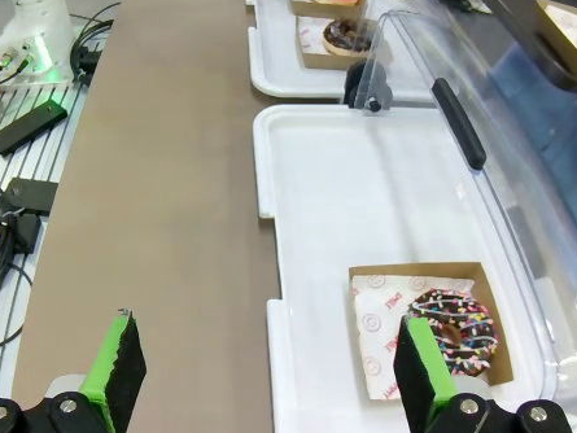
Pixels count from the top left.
point 51,418 range from camera: 8.5 centimeters
point 189,165 range from camera: 55.0 centimeters
point 20,427 range from camera: 8.3 centimeters
point 139,319 range from camera: 42.2 centimeters
point 184,93 range from camera: 63.6 centimeters
point 86,149 range from camera: 55.5 centimeters
point 134,249 depth value: 47.0 centimeters
point 189,165 distance from point 139,319: 20.6 centimeters
